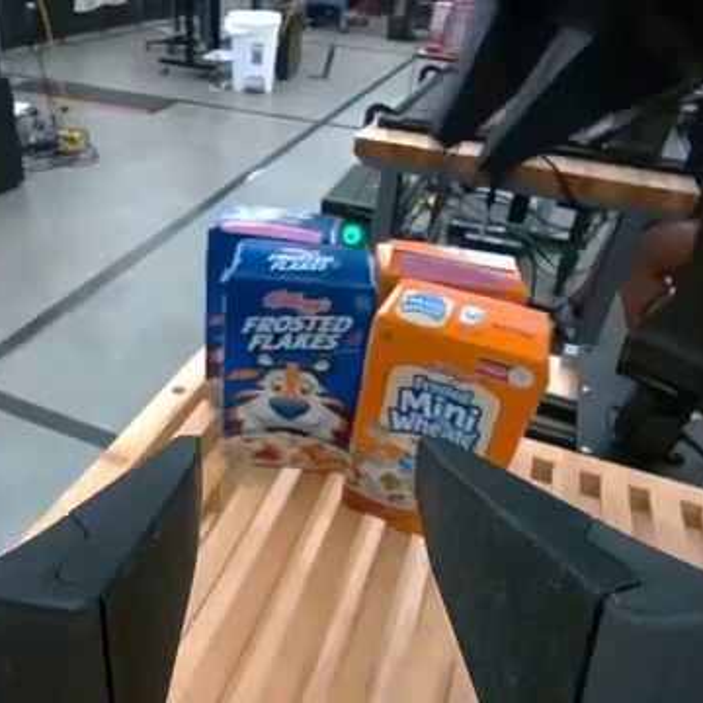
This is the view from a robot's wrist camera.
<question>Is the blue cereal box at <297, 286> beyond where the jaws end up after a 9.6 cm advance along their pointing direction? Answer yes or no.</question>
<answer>yes</answer>
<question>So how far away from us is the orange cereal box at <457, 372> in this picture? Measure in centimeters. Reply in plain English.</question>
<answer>Its depth is about 27.4 cm.</answer>
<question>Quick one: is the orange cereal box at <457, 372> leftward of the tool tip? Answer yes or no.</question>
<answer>no</answer>
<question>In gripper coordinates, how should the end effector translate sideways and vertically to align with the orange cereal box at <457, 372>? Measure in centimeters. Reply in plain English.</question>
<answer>You'd move 7.5 cm right and 4.4 cm down.</answer>
